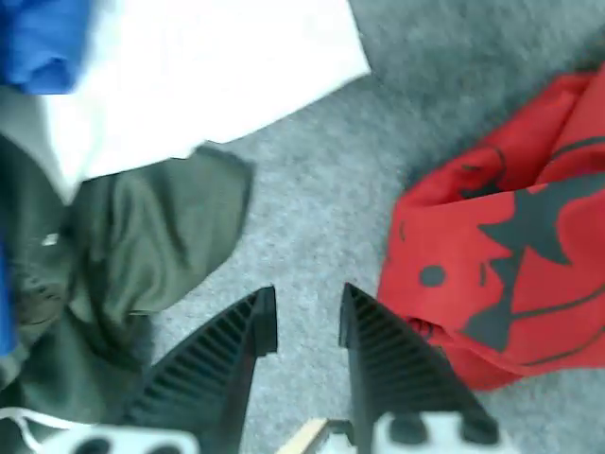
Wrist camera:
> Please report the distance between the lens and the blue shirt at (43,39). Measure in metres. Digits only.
0.149
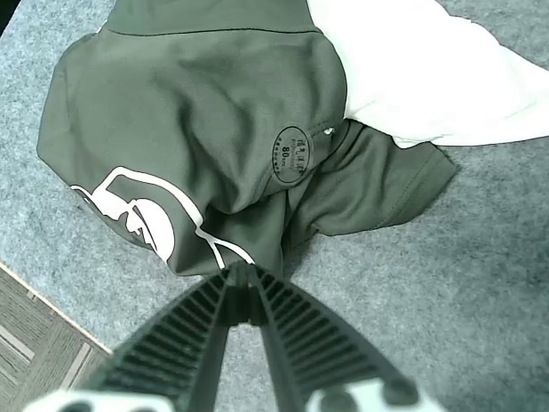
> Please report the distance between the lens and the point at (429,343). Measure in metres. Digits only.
0.251
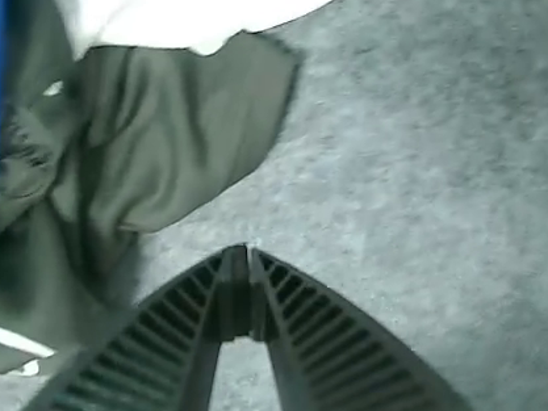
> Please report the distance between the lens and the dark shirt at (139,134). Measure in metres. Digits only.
0.230
